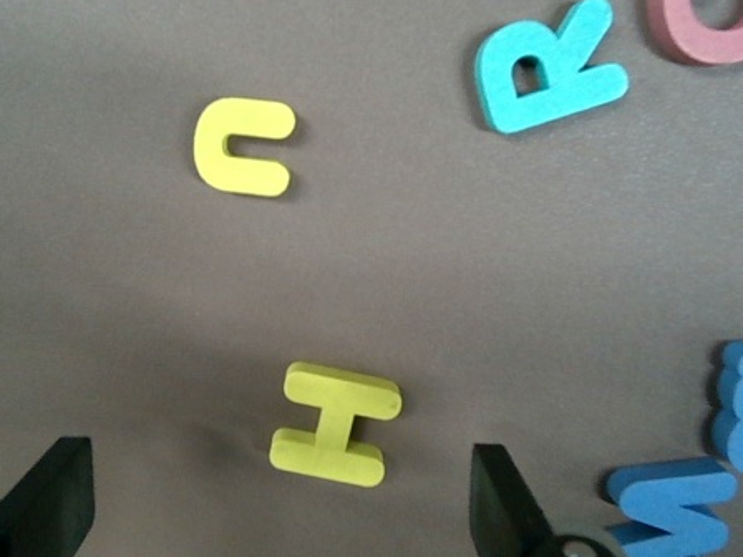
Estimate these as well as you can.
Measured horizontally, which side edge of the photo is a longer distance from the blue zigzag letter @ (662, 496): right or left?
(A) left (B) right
A
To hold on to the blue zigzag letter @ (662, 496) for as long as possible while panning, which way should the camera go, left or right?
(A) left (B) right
B
